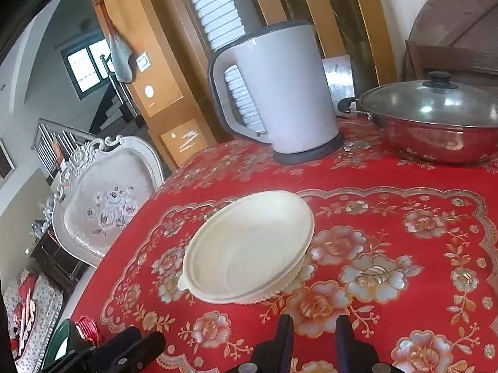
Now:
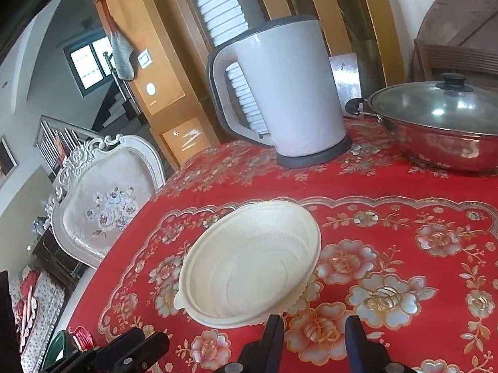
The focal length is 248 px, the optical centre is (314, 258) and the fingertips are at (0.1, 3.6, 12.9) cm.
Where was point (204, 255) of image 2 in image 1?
[205, 244]
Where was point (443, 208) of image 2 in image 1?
[429, 196]
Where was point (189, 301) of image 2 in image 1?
[192, 283]
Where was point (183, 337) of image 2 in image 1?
[185, 320]
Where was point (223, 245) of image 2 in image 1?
[223, 234]
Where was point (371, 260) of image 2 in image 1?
[361, 243]
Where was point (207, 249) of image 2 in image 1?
[208, 239]
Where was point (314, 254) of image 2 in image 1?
[308, 239]
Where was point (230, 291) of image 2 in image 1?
[231, 275]
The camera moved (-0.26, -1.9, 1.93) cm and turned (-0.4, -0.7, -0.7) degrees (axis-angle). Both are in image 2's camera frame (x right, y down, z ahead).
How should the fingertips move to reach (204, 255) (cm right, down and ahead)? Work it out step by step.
Same point in image 1: (205, 244)
Lens distortion: too large to triangulate
Depth ~ 24.8 cm
Right of the camera ~ -11.8 cm
Down from the camera ~ -0.4 cm
From the fingertips = (right, down, depth) - fingertips = (-11.8, -0.4, 24.8) - (0.1, 3.6, 12.9) = (-11.9, -4.0, 11.9) cm
Would the fingertips close on that exact spot? no
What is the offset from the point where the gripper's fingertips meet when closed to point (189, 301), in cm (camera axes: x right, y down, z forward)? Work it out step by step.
Same point in image 1: (192, 283)
Lens distortion: too large to triangulate
Depth ~ 20.1 cm
Right of the camera ~ -11.3 cm
Down from the camera ~ 3.8 cm
From the fingertips = (right, down, depth) - fingertips = (-11.3, 3.8, 20.1) - (0.1, 3.6, 12.9) = (-11.4, 0.2, 7.2) cm
Would the fingertips close on that exact spot? no
